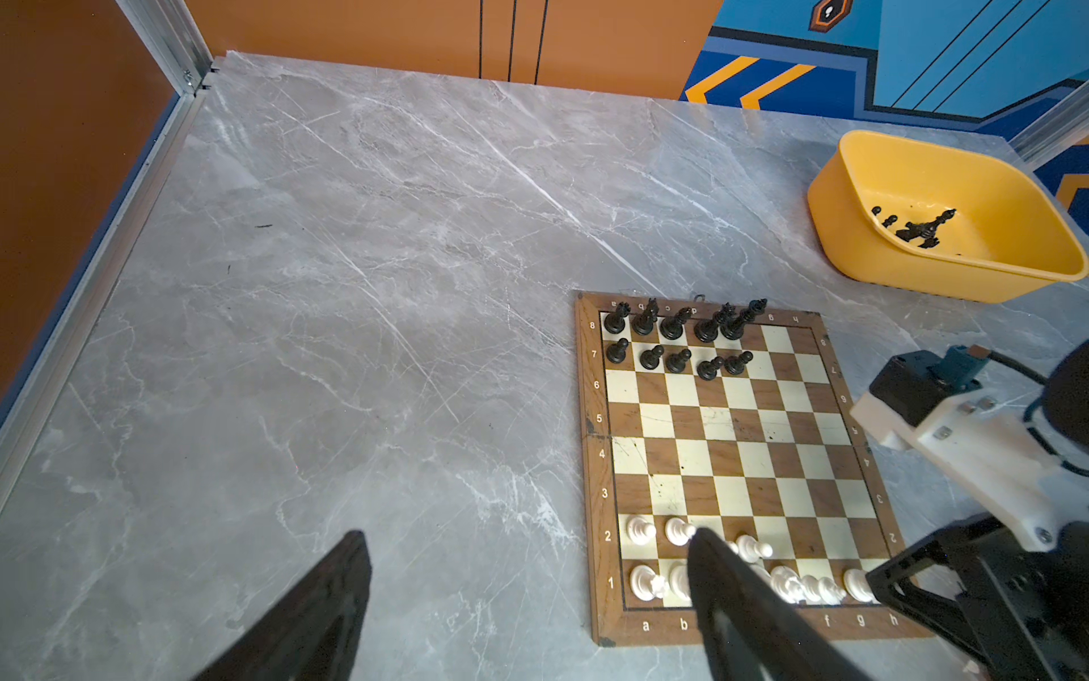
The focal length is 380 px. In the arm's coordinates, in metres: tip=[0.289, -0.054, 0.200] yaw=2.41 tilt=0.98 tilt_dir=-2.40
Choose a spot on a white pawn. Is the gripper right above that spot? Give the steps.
White pawn: at (678, 530)
Where the gripper would land: (487, 557)
Error right in the image ≈ 0.128 m
Error up in the image ≈ 0.013 m
Image right, in the arm's axes = (cos(yaw), sin(yaw)) = (cos(2.41), sin(2.41)) = (-0.744, 0.668)
Image up, in the arm's axes = (-sin(yaw), cos(yaw)) = (-0.668, -0.744)
Move = error right × image right + error up × image up = 0.128 × (-0.744, 0.668) + 0.013 × (-0.668, -0.744) = (-0.104, 0.076) m
Target = tip + move = (0.289, -0.054) + (-0.104, 0.076) = (0.185, 0.022) m
Distance to move = √((-0.104)² + 0.076²) = 0.129 m
Lined up (within 0.02 m)? 0.129 ≥ 0.02, so no
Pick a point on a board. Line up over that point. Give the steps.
Board: at (743, 455)
Where the gripper would land: (487, 557)
Error right in the image ≈ 0.194 m
Error up in the image ≈ 0.062 m
Image right, in the arm's axes = (cos(yaw), sin(yaw)) = (cos(2.41), sin(2.41)) = (-0.744, 0.668)
Image up, in the arm's axes = (-sin(yaw), cos(yaw)) = (-0.668, -0.744)
Move = error right × image right + error up × image up = 0.194 × (-0.744, 0.668) + 0.062 × (-0.668, -0.744) = (-0.186, 0.083) m
Target = tip + move = (0.289, -0.054) + (-0.186, 0.083) = (0.103, 0.029) m
Distance to move = √((-0.186)² + 0.083²) = 0.204 m
Lined up before the move (within 0.02 m)? 0.204 ≥ 0.02, so no
